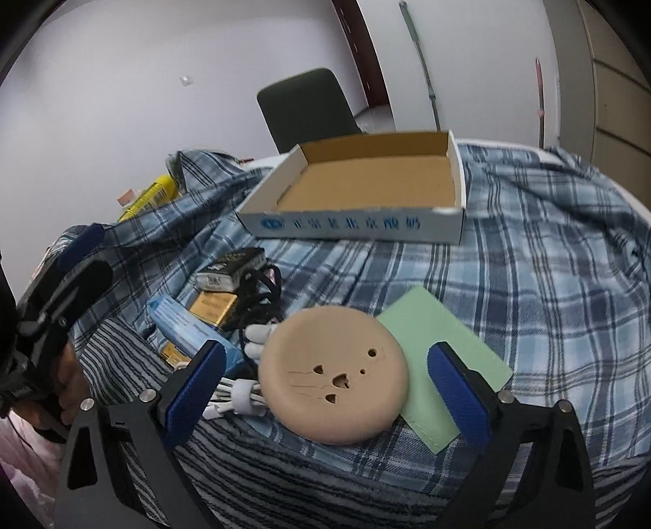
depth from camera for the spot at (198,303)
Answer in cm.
Roughly 22.3 cm.
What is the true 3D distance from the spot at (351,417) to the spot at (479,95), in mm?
It's about 1389 mm.
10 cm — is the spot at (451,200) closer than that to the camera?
no
